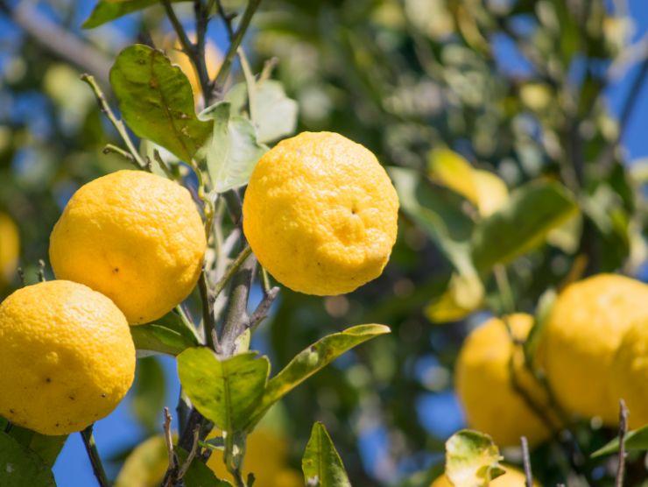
Input: Which would the camera see as farther away: the ripe lemon at (320,213) or the blurred lemon in background at (497,385)?
Output: That would be the blurred lemon in background.
Input: Find the distance between the yellowing leaf at (468,180) and the blurred lemon in background at (497,385). Give it in meters.
Output: Around 0.152 metres, point to point.
Input: Say how far the ripe lemon at (320,213) is from the spot at (158,258). Give it in meters.
Output: ~0.067 metres
